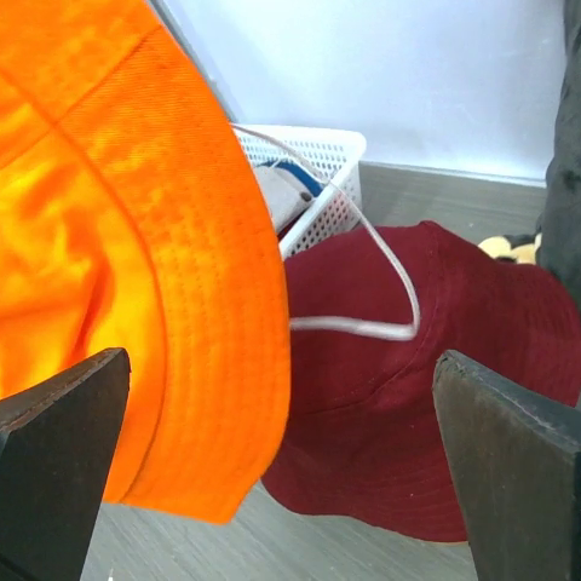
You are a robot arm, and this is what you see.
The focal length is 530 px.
remaining stroke from the jaw tips to the orange hat at pixel column 28, row 226 (m): 0.052
the orange hat at pixel column 28, row 226 side relative to gripper (left/right): left
the red hat at pixel column 360, row 465 depth estimate (m): 0.307
the red hat at pixel column 360, row 465 left-right offset from the fingertips (m): 0.046 right
